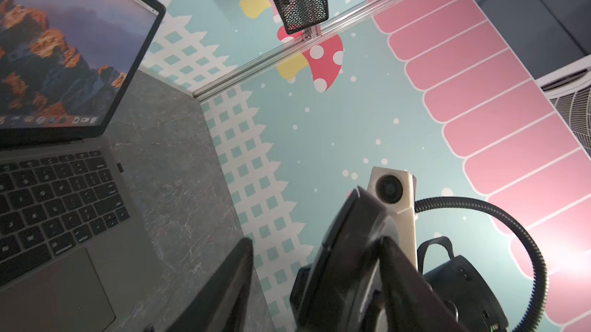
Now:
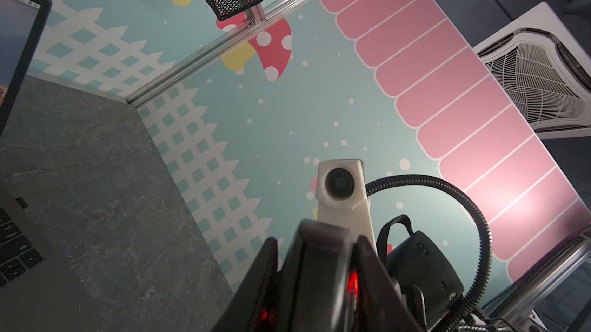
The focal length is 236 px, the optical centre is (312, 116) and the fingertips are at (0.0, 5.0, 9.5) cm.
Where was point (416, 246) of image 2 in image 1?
[456, 269]
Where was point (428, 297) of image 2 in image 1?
[465, 321]
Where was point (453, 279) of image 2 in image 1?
[497, 312]
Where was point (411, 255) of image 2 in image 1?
[450, 277]
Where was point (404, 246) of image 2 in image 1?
[443, 268]
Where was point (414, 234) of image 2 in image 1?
[456, 258]
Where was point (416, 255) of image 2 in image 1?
[455, 278]
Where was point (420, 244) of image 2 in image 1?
[461, 268]
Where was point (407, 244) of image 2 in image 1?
[446, 266]
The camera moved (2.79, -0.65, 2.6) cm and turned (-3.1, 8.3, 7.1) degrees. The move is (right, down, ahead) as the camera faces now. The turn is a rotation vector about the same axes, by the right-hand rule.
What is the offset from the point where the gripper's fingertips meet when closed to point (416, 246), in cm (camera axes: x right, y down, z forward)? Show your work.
In image 1: (456, 269)
Lens distortion: small
Without the rotation = (456, 269) rotated by (3.1, -8.3, -7.1) degrees = (424, 226)
Disparity in y = 226 - 246 = -20 px
Pixels from centre = 226 - 116 = 110 px
Depth = (focal length * move down - pixels from centre * move ahead) / disparity = (236 * (-0.65) - 110 * 2.6) / (-20) = (-153.4 - 286) / (-20) = -439.4 / (-20) = 22.0 cm
Right of the camera ≈ 9.6 cm
Down from the camera ≈ 11.4 cm
From the fingertips = (right, down, depth) - fingertips = (9.6, 11.4, 22.0) - (0.0, 5.0, 9.5) = (9.6, 6.4, 12.5) cm
Between the fingers? no
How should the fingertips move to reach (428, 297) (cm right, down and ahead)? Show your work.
In image 1: (465, 321)
Lens distortion: small
Without the rotation = (465, 321) rotated by (3.1, -8.3, -7.1) degrees = (435, 269)
Disparity in y = 269 - 297 = -28 px
Pixels from centre = 269 - 116 = 153 px
Depth = (focal length * move down - pixels from centre * move ahead) / disparity = (236 * (-0.65) - 153 * 2.6) / (-28) = (-153.4 - 397.8) / (-28) = -551.2 / (-28) = 19.7 cm
Right of the camera ≈ 9.7 cm
Down from the camera ≈ 14.2 cm
From the fingertips = (right, down, depth) - fingertips = (9.7, 14.2, 19.7) - (0.0, 5.0, 9.5) = (9.7, 9.2, 10.2) cm
Between the fingers? no
